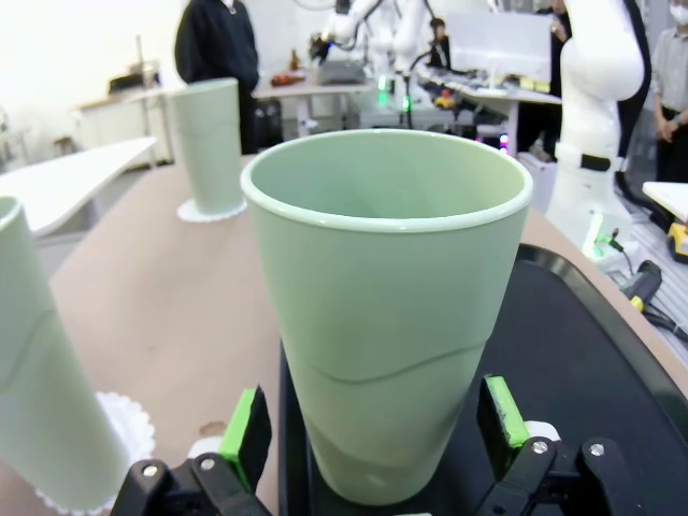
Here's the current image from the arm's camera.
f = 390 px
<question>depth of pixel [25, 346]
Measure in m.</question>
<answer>Pixel [25, 346] sits about 0.115 m away.</answer>
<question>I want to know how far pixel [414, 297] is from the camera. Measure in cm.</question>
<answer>It's roughly 8.8 cm from the lens.</answer>
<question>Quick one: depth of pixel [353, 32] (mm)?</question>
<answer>Maybe 1708 mm.</answer>
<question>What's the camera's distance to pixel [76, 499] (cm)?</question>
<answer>Estimated at 15.2 cm.</answer>
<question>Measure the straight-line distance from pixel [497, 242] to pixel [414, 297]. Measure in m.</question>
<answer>They're about 0.024 m apart.</answer>
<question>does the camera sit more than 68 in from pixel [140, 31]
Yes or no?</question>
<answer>Yes</answer>
